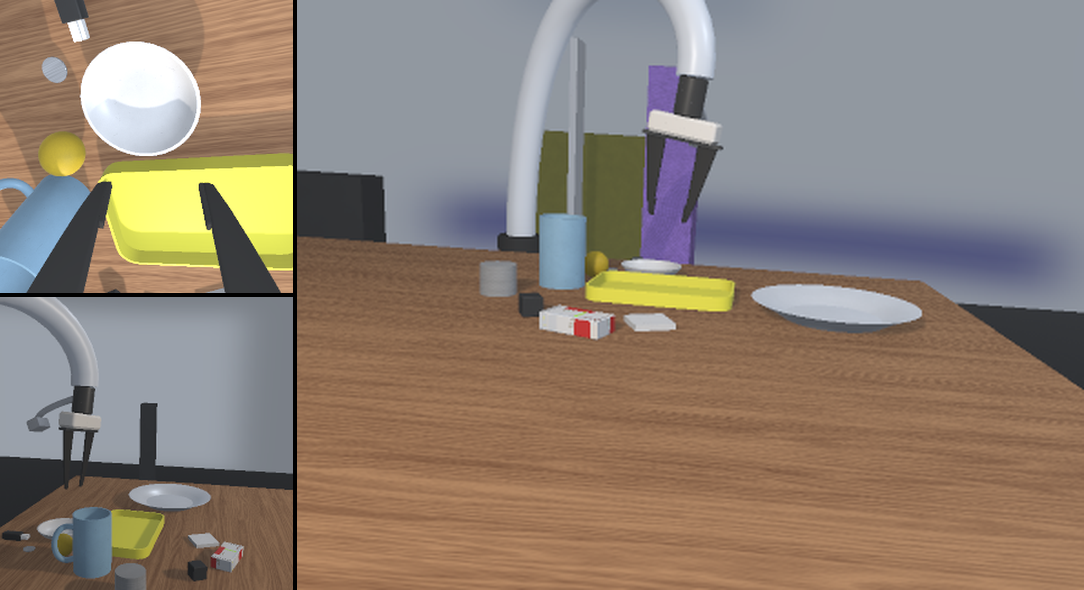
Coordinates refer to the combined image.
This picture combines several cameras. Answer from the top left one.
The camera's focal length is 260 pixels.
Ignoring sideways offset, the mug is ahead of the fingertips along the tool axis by 3.5 centimeters.
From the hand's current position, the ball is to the left.
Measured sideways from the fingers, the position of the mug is 11.1 centimeters left.
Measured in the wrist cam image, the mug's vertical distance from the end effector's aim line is 8.7 centimeters down.
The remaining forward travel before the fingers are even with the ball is 7.6 centimeters.
